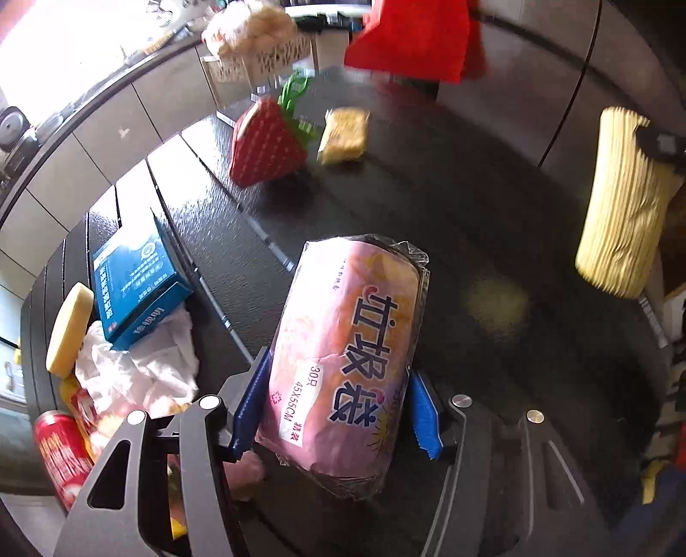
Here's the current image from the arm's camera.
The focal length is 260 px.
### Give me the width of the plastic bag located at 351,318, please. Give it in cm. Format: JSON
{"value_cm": 5.6}

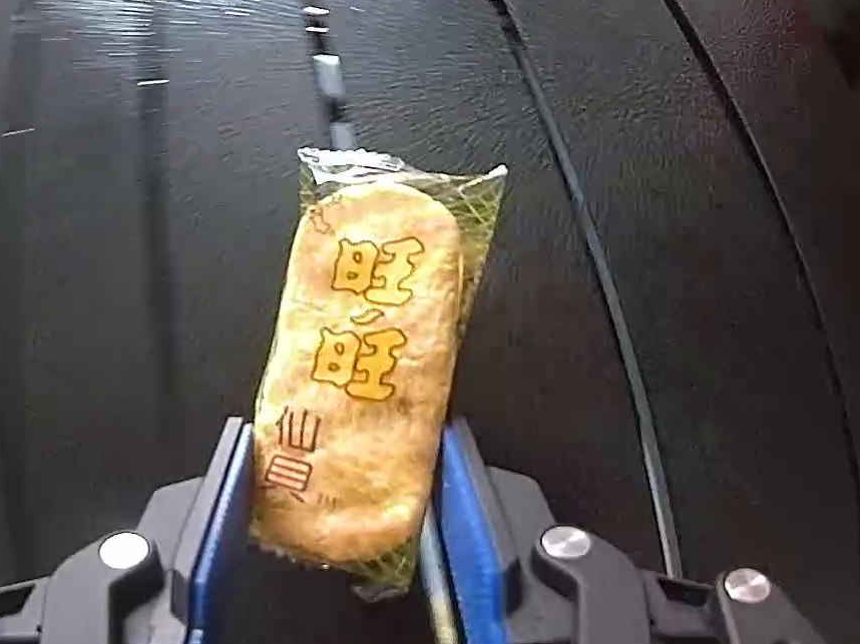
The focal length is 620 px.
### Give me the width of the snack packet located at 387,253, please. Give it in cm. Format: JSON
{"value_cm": 3.6}

